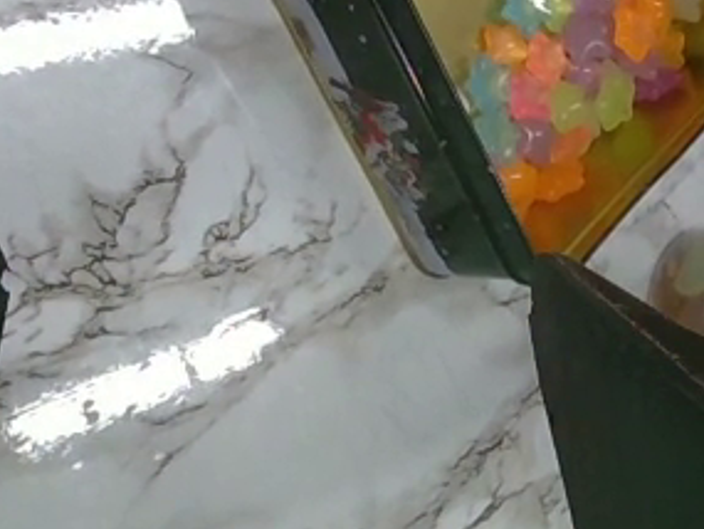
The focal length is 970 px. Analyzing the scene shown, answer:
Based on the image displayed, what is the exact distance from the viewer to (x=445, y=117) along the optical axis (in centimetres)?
27.1

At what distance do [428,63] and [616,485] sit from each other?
169mm

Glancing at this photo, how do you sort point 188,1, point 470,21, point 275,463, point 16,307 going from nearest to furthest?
point 16,307
point 188,1
point 275,463
point 470,21

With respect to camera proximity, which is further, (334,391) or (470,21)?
(470,21)

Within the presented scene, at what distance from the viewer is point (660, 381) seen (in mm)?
99

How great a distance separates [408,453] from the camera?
0.333 meters

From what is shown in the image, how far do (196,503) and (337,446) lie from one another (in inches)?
2.01

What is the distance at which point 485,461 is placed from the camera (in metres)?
0.355

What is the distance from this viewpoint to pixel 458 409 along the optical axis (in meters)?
0.346

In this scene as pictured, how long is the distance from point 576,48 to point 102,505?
0.759ft

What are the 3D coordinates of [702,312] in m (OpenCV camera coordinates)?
(0.135, 0.018, 0.385)

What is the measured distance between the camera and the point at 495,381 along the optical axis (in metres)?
0.357

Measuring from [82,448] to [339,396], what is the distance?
8.6 cm

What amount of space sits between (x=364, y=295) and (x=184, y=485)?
0.083m

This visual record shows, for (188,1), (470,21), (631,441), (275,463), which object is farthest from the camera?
(470,21)

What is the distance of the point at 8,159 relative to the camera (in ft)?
0.806

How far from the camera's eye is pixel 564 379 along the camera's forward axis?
135 mm

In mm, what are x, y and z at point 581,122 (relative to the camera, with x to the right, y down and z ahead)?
(85, -53, 359)

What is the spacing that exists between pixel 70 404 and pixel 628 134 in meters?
0.220

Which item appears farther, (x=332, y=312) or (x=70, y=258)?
(x=332, y=312)

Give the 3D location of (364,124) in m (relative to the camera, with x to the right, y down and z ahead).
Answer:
(0.004, -0.044, 0.301)

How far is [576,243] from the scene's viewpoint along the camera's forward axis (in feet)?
0.989

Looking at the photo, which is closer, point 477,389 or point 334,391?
point 334,391
